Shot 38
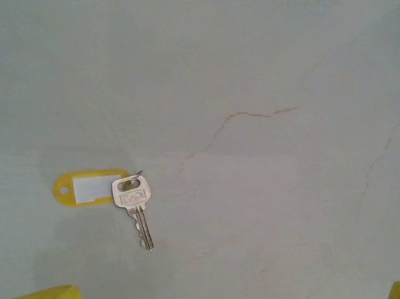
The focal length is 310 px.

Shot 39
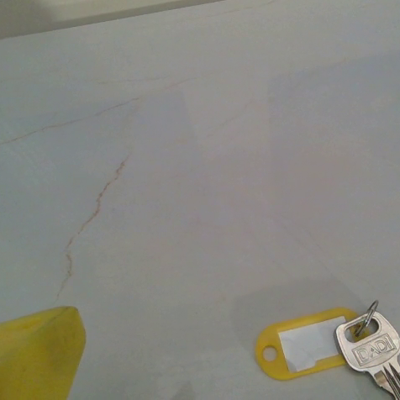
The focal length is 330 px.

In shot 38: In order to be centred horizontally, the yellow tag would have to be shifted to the right.
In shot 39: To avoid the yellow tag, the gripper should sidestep left.
